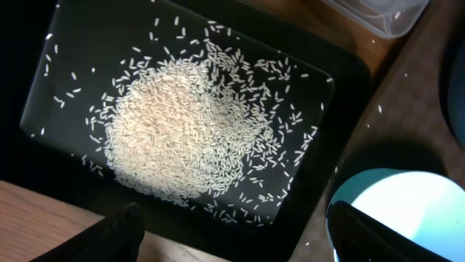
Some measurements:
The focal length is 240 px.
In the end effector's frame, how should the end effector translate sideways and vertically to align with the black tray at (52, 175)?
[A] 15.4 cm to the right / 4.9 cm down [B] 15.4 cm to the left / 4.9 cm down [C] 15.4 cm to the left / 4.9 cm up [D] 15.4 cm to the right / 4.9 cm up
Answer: B
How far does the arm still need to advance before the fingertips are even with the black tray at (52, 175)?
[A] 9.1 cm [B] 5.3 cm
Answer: A
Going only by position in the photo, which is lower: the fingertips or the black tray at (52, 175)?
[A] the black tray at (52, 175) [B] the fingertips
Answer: B
